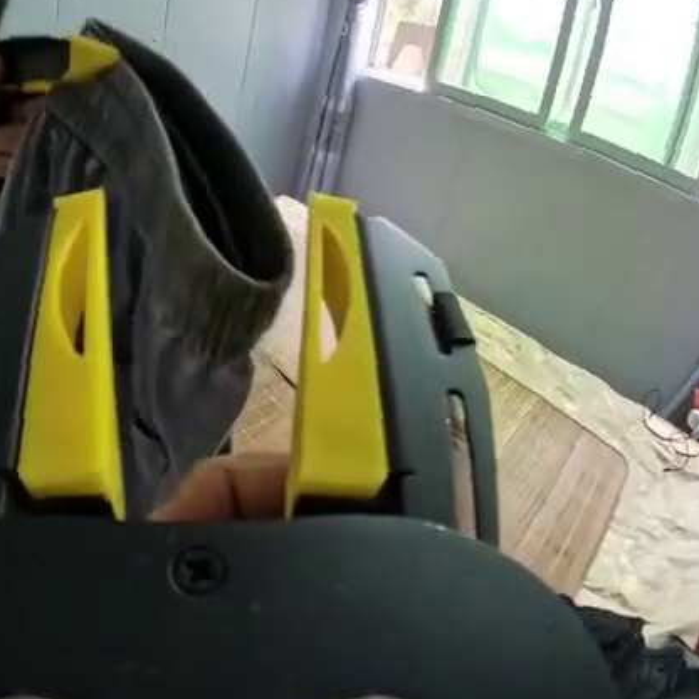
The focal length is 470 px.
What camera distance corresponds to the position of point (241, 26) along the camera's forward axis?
2021 mm

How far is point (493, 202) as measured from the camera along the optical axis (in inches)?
93.84

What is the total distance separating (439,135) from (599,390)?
5.082 ft

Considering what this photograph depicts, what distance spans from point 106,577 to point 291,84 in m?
2.967

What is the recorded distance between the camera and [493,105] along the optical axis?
2.255 metres

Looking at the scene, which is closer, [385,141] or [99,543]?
[99,543]

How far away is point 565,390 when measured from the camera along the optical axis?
163.3cm

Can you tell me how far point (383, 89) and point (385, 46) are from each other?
30.8 centimetres

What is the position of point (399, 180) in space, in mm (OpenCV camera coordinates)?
(316, -949, 2641)

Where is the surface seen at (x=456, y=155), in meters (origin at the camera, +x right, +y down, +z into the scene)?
(0.615, -0.992, 2.404)

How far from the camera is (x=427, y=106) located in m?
2.393

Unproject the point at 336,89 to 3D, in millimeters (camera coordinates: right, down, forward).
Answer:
(-14, -1537, 2566)

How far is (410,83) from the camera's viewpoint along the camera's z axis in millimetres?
2450

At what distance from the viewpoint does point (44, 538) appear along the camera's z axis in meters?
0.049

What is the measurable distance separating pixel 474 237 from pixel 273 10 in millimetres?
1678

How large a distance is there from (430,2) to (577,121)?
107.8 cm

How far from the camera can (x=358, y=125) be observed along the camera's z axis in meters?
2.664

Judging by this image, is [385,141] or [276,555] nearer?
[276,555]

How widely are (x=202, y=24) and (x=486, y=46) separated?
1.539 m

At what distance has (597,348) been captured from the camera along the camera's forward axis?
232.3 centimetres
